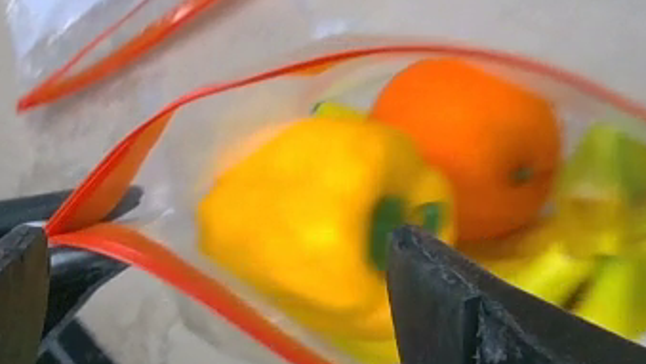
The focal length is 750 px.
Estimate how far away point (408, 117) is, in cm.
28.0
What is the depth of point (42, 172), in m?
0.55
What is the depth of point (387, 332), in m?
0.24
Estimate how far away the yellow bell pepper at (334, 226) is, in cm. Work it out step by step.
True span ~ 6.7 cm
Edge pixels: (281, 307), (397, 132)
Span in the image = sqrt((397 - 281)**2 + (307 - 132)**2) = 210 px
Depth = focal length * true span / span in the image = 750 * 6.7 / 210 = 23.9 cm
